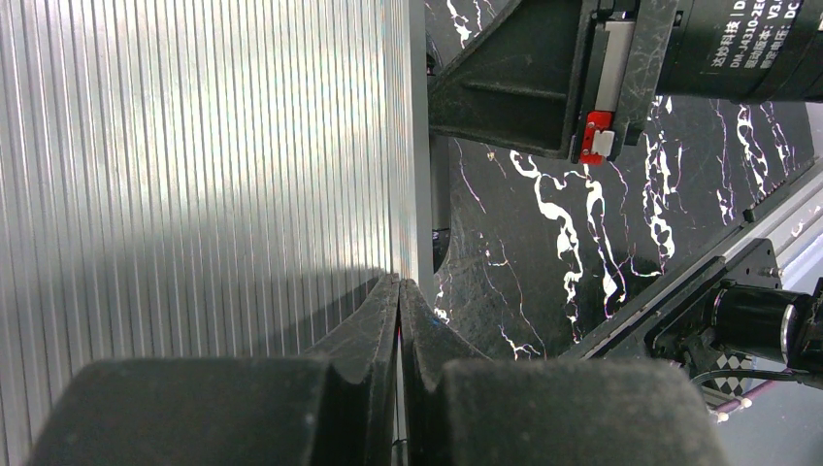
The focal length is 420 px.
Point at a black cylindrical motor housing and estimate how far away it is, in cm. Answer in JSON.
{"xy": [755, 315], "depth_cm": 35.1}
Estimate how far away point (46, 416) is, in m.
0.111
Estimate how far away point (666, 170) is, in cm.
36.2
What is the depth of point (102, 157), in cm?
11.3
